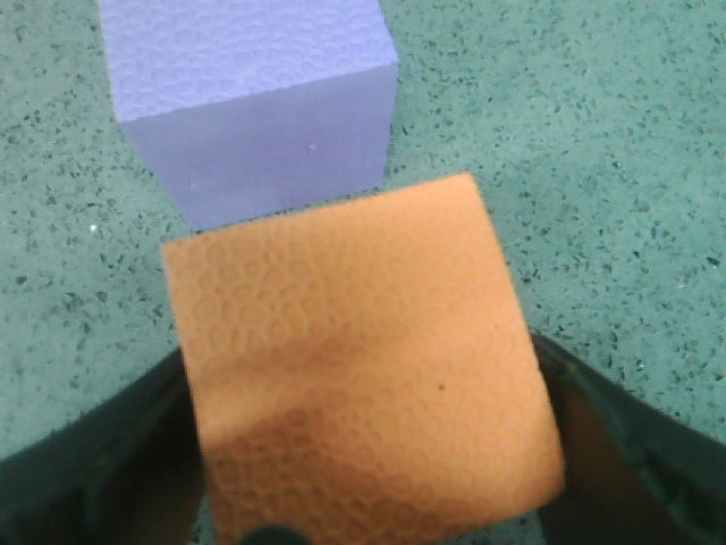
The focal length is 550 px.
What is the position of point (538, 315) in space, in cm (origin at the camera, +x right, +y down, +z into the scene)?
(5.1, 2.0, 16.3)

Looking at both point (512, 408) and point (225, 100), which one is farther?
point (225, 100)

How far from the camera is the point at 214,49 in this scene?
0.12 metres

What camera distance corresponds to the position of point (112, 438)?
75 millimetres

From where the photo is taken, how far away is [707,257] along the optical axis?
17.1 cm

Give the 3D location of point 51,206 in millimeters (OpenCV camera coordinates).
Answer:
(-96, -13, 172)

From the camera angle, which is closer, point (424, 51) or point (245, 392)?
point (245, 392)

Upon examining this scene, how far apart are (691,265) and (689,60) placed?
7.7 cm

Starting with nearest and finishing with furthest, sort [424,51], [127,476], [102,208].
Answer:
[127,476], [102,208], [424,51]

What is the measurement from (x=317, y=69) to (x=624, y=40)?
135 mm

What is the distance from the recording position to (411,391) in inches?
3.57

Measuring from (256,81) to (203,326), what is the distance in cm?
5.5

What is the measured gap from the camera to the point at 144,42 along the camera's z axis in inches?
4.72

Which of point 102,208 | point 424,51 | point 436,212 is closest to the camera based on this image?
point 436,212

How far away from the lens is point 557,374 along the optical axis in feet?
0.31

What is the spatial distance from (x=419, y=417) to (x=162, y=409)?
40mm

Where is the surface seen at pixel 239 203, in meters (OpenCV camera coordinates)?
(-0.035, -0.012, 0.159)

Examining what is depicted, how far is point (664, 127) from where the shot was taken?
0.613 feet

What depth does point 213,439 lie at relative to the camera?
0.09 m

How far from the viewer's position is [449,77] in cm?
19.2

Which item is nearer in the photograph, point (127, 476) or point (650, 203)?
point (127, 476)

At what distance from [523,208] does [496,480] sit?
0.10 metres

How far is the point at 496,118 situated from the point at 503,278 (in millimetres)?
103
